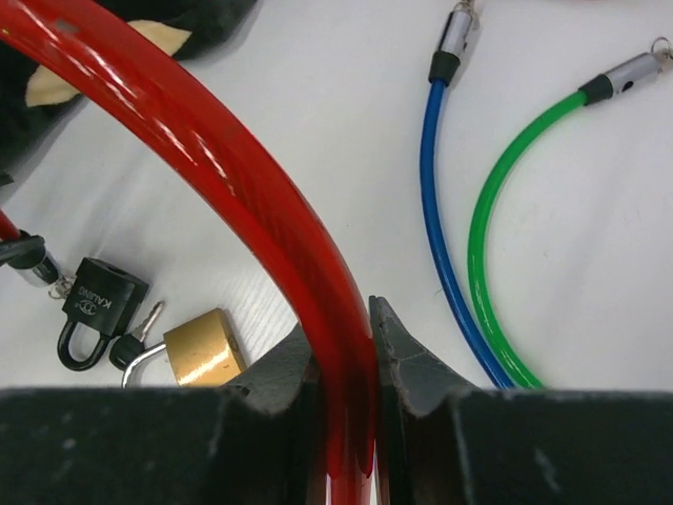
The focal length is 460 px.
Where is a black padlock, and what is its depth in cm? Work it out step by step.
Position in the image: (106, 297)
Opposite edges: (68, 368), (118, 268)
Size in the image = √((118 - 68)² + (368 - 268)²) = 112 px
True size ≈ 9.1 cm
Distance from the camera = focal length × true size / size in the image = 460 × 9.1 / 112 = 37.4 cm
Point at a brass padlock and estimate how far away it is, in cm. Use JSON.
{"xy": [199, 344], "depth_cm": 35.5}
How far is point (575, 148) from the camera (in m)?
0.371
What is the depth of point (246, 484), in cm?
4.5
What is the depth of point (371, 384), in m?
0.095
